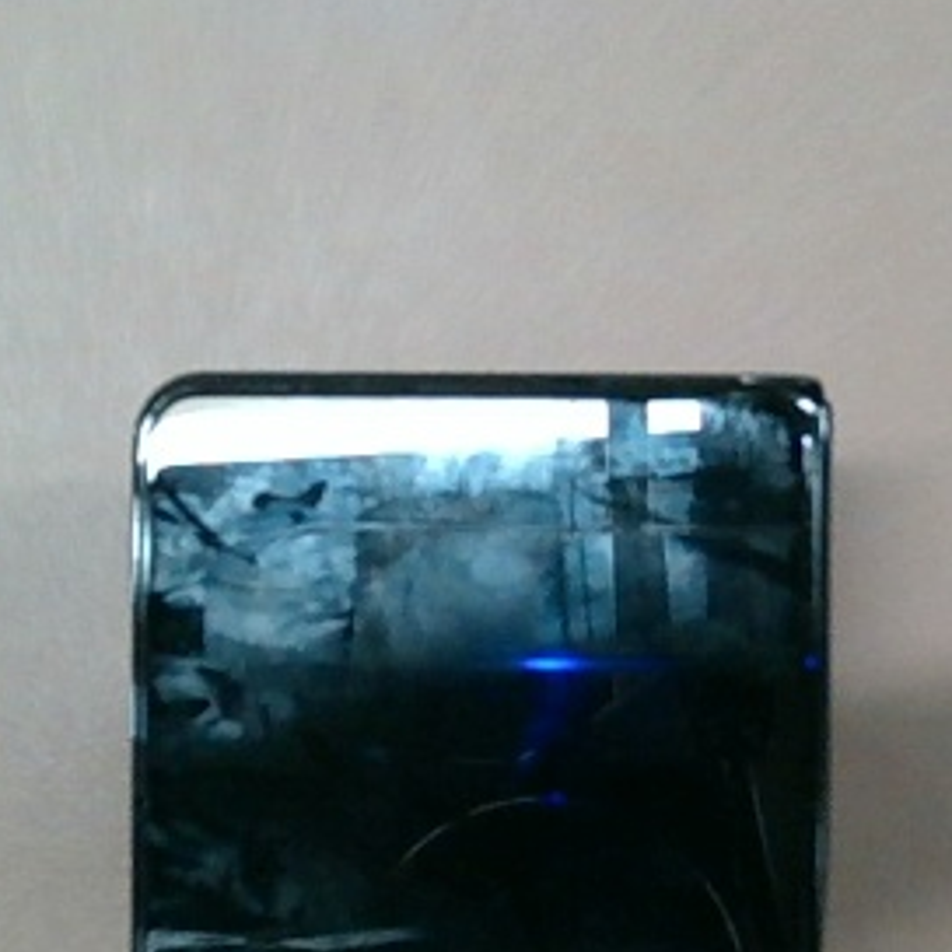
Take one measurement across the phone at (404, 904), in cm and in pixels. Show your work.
True span ≈ 7.2 cm
Edge pixels: (134, 904), (820, 904)
Span in pixels = 820 - 134 = 686 px
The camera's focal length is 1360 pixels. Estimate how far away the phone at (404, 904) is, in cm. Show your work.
Distance from the camera = focal length · true span / span in pixels = 1360 · 7.2 / 686 = 14.3 cm
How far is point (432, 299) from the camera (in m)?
0.19
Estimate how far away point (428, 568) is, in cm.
14.1
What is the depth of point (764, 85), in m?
0.19
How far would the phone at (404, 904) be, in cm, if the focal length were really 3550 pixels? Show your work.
Distance from the camera = focal length · true span / span in pixels = 3550 · 7.2 / 686 = 37.3 cm
